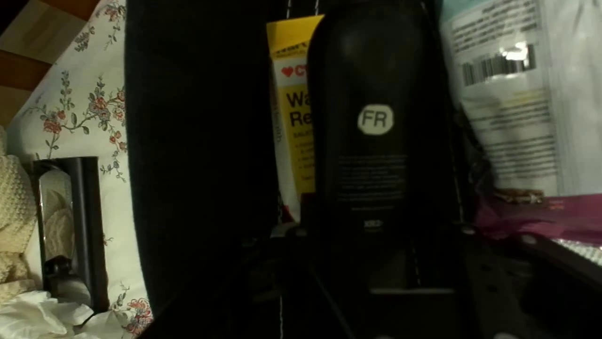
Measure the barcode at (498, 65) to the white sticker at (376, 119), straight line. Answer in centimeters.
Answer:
Somewhere around 4.7 cm.
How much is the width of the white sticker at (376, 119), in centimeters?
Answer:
My estimate is 1.4 cm.
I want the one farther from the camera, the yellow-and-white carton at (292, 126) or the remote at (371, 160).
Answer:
The yellow-and-white carton sits farther back.
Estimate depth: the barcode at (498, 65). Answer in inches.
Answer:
I'd say 4.9 in.
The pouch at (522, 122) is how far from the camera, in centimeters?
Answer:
12.6 cm from the camera.
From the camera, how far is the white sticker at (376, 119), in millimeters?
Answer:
The depth is 134 mm.
